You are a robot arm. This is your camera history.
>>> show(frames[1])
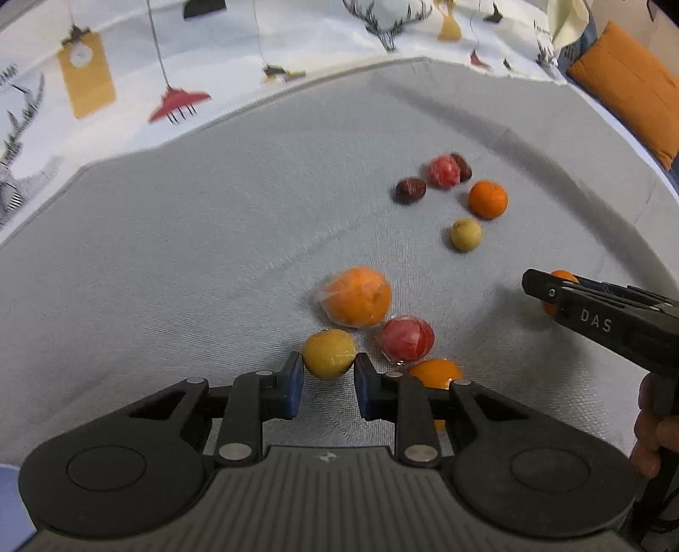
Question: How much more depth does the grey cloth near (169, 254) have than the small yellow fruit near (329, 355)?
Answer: About 63 millimeters.

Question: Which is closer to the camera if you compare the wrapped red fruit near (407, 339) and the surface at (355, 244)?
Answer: Looks like the wrapped red fruit near (407, 339).

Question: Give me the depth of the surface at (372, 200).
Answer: That's 247 millimeters.

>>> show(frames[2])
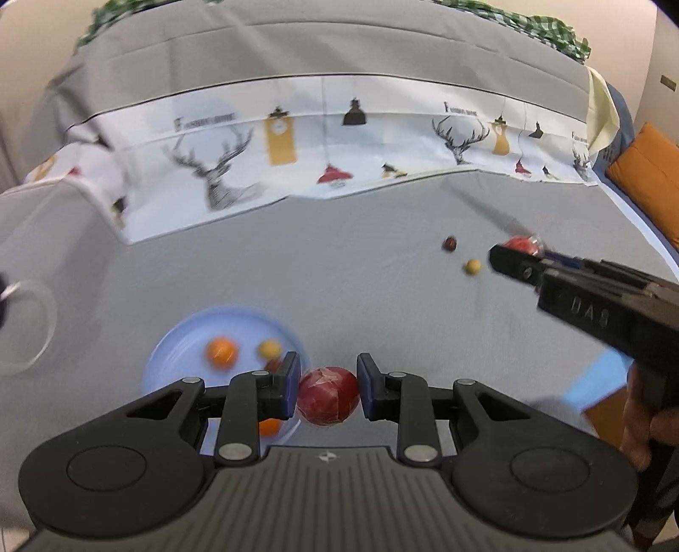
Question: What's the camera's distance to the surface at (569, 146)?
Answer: I'd estimate 772 millimeters.

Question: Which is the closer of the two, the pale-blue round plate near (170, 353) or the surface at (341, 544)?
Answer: That's the surface at (341, 544).

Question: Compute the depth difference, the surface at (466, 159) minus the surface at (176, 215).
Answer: 193 millimeters.

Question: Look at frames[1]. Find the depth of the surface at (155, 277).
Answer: 193 millimeters from the camera.

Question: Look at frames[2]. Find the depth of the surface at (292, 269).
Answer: Maybe 468 millimeters.

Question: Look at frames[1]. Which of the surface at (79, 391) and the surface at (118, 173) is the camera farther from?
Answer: Farther: the surface at (118, 173)

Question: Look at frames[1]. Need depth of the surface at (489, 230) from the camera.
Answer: It's roughly 244 millimeters from the lens.

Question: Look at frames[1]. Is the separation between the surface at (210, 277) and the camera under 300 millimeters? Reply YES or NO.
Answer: YES

